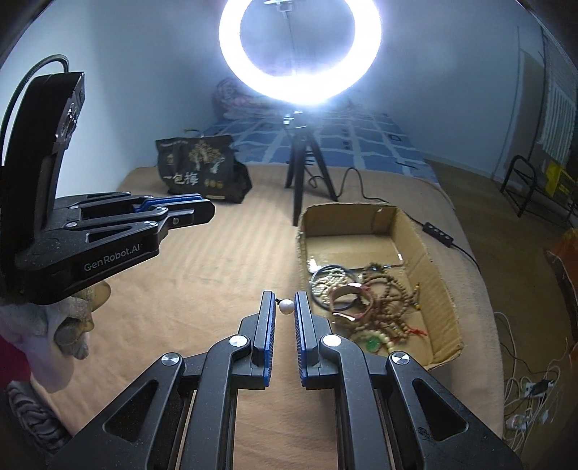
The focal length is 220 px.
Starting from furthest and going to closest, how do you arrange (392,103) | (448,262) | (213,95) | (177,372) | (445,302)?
(392,103) → (213,95) → (448,262) → (445,302) → (177,372)

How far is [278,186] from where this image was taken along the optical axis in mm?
509

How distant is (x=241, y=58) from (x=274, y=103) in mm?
809

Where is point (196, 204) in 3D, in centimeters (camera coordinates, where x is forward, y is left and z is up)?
(15.6, 6.6, 2.7)

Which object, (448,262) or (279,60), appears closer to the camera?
(279,60)

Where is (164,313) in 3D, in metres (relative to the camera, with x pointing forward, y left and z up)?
(0.283, 0.179, -0.109)

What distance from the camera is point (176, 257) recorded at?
0.36m

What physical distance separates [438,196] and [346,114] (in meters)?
0.74

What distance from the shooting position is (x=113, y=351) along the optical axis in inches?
9.07

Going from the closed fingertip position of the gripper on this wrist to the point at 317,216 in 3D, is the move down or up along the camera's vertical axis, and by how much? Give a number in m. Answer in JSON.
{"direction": "up", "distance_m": 0.075}

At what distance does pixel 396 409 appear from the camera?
0.157 ft

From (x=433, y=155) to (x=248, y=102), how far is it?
1416 millimetres

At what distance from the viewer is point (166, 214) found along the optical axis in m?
0.13

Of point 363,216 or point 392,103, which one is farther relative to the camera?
point 392,103

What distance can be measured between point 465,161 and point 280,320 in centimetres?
196.5

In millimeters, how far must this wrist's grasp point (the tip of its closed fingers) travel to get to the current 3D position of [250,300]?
183

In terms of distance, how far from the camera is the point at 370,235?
37.1cm

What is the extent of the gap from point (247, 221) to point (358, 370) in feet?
1.25

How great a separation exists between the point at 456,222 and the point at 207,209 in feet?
1.72

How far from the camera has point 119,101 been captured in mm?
472

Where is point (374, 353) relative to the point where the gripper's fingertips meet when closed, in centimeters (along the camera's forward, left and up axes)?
(9.9, -10.7, -9.9)

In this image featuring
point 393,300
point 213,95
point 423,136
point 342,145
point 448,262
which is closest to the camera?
point 393,300

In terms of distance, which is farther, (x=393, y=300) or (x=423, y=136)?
(x=423, y=136)

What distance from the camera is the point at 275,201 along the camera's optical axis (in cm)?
46.8

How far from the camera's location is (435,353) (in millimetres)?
208

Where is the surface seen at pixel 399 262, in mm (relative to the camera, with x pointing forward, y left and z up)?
(323, -185, -36)

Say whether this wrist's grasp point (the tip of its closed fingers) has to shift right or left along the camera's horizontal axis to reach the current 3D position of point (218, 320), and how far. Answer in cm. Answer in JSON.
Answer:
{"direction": "left", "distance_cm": 9.0}
